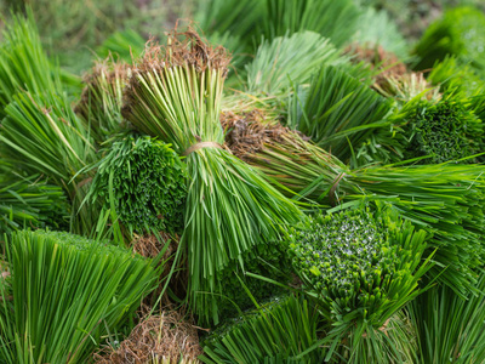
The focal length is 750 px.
Q1. Depth of the dried brown root @ (182, 53) from the viewer in inches? Round it. Don't use digits.
A1. thirty-seven inches

Q2. Please estimate the real-world length of the dried brown root @ (182, 53), taking its longest visible dimension. (Unit: inches) Round it. Don't use digits.
A2. five inches

Q3. i need the depth for the bundle of green seedling @ (398, 186)
(Unit: inches) Round it. Don't use digits.
A3. thirty-four inches

